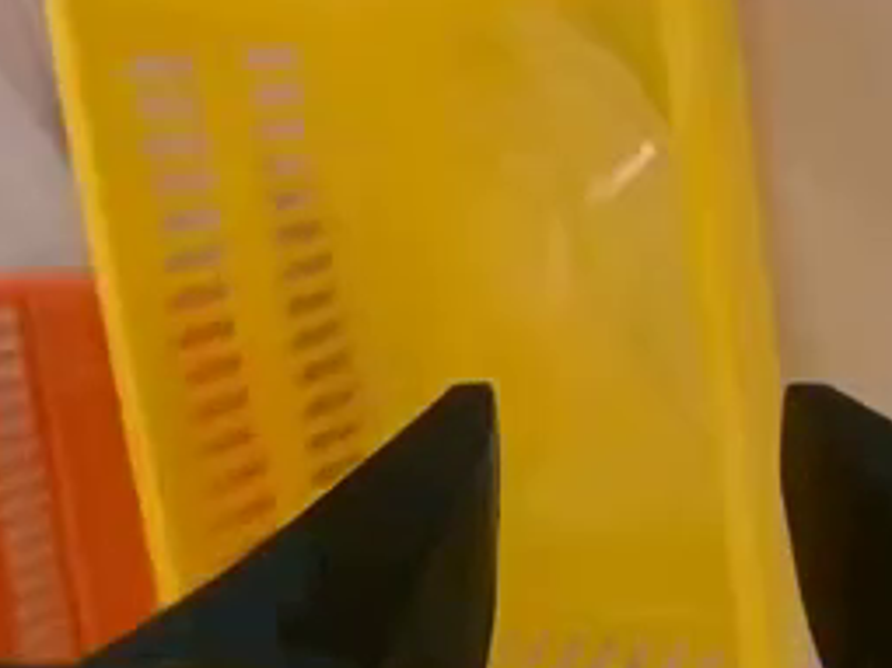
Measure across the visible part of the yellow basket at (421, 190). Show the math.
Physical size ≈ 11.0 cm
Edges: (129, 423), (770, 311)
Apparent size = √((770 - 129)² + (423 - 311)²) = 651 px
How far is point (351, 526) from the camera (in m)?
0.074
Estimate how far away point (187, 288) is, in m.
0.204
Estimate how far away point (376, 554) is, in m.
0.071
